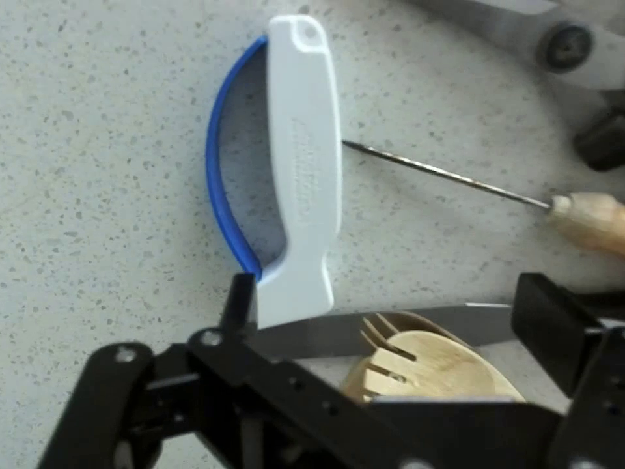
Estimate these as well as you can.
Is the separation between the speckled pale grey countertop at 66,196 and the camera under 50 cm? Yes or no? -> Yes.
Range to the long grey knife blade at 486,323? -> Close to 25.2 cm.
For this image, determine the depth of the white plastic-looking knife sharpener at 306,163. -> 20.4 cm or so.
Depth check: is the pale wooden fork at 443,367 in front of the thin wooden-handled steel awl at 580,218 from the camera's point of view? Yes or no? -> No.
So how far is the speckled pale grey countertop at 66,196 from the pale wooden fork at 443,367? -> ~20.8 cm
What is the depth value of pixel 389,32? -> About 20.1 cm from the camera.
